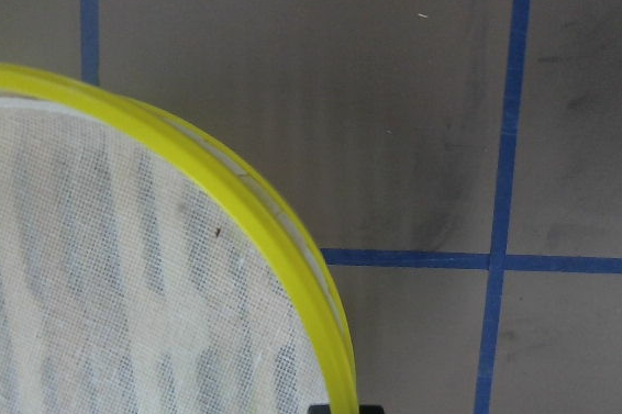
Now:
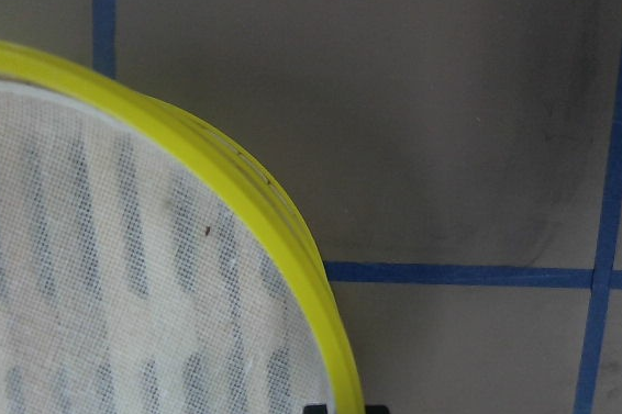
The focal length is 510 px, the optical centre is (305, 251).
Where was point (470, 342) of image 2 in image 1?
[389, 313]
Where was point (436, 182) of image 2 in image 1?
[357, 183]
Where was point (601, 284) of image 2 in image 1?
[497, 266]
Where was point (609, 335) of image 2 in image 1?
[505, 308]
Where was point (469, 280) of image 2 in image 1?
[387, 262]
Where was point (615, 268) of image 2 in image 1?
[508, 253]
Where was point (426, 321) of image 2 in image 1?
[352, 295]
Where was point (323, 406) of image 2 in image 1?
moved
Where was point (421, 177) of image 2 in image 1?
[344, 178]
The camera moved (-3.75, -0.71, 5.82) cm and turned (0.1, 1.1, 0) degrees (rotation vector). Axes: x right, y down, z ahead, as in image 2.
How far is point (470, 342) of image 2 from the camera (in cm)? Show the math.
Match in image 1: (389, 313)
Lens distortion: small
With the camera's turn undone = (389, 313) rotated by (-0.1, -1.1, 0) degrees = (379, 314)
Shift in x = 379 − 470 = -91 px
Pixels from centre = 379 − 305 = 74 px
Depth = (focal length × move right − pixels from centre × move ahead) / shift = (510 × (-3.75) − 74 × 5.82) / (-91) = (-1912.5 − 430.68) / (-91) = -2343.18 / (-91) = 25.7 cm
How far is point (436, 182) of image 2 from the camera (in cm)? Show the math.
Match in image 1: (357, 183)
Lens distortion: small
With the camera's turn undone = (357, 183) rotated by (-0.1, -1.1, 0) degrees = (347, 184)
Shift in x = 347 − 436 = -89 px
Pixels from centre = 347 − 305 = 42 px
Depth = (focal length × move right − pixels from centre × move ahead) / shift = (510 × (-3.75) − 42 × 5.82) / (-89) = (-1912.5 − 244.44) / (-89) = -2156.94 / (-89) = 24.2 cm
